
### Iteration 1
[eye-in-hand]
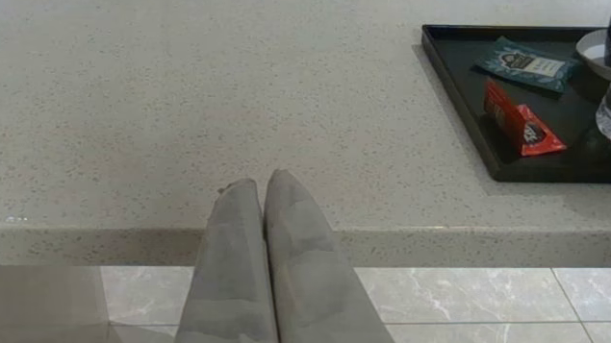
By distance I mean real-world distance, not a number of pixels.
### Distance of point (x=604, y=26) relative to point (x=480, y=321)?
About 95.7cm

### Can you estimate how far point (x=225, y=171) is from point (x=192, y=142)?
About 4.7cm

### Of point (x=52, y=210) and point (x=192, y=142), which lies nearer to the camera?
Point (x=52, y=210)


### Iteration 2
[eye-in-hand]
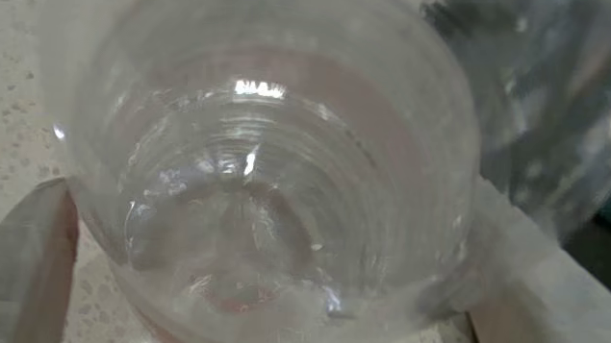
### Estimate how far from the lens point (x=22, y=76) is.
About 22.5cm

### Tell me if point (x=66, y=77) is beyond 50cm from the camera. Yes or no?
No

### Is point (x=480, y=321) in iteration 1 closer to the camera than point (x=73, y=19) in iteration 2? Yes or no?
No


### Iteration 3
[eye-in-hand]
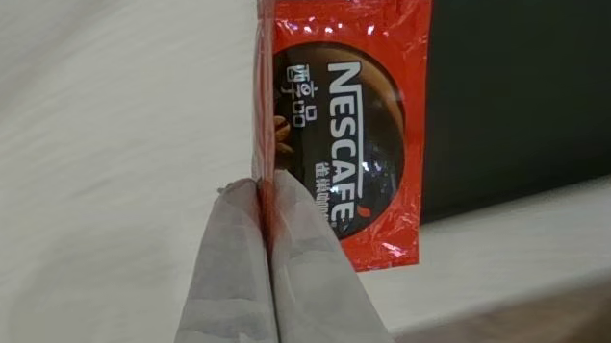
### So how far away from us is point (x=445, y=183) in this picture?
About 30.3cm

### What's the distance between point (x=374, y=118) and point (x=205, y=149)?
About 13.1cm


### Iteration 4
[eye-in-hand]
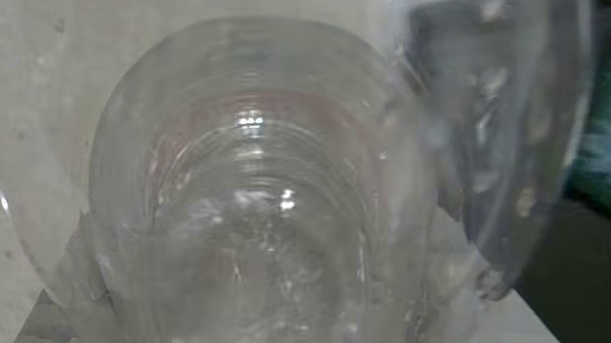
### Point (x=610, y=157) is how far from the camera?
About 24.6cm

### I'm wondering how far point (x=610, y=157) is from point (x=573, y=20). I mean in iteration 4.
About 6.2cm


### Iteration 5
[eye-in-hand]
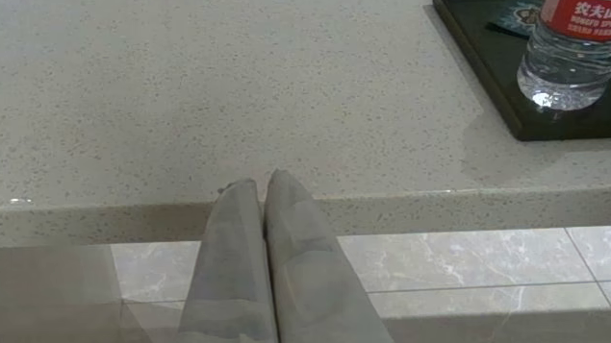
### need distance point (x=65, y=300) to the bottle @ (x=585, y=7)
About 70.7cm

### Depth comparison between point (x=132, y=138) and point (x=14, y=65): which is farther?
Point (x=14, y=65)

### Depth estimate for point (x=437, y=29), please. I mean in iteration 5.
About 64.3cm

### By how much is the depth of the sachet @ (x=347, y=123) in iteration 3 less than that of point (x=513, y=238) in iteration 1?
32.2cm

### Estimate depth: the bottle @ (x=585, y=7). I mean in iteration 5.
About 48.1cm

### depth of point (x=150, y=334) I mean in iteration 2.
About 20.2cm

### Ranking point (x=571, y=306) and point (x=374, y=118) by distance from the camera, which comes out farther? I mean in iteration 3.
Point (x=571, y=306)

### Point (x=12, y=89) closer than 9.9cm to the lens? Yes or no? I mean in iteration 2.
No

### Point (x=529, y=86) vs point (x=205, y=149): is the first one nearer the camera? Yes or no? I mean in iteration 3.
No

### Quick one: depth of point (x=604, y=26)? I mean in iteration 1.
About 70.7cm

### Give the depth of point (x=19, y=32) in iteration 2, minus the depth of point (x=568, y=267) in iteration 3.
-9.6cm

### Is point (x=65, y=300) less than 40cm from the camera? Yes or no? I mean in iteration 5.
No

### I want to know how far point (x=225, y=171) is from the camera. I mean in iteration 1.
About 48.0cm

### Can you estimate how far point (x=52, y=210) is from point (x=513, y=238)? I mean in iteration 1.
About 32.6cm

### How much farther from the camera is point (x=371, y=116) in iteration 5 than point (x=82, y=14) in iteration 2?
28.3cm

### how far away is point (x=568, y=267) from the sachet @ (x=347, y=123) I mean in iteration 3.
About 22.2cm

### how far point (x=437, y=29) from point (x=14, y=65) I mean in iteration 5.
About 39.8cm

